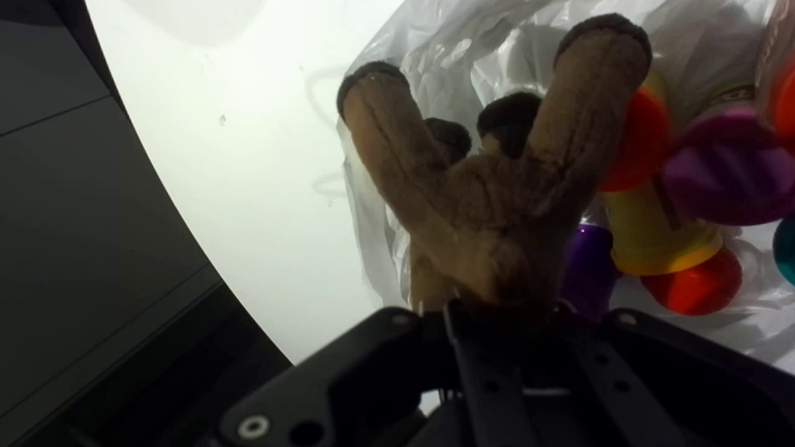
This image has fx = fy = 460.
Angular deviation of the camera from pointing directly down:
49°
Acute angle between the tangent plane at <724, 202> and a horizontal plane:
5°
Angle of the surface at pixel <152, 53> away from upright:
90°
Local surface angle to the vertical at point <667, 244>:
66°
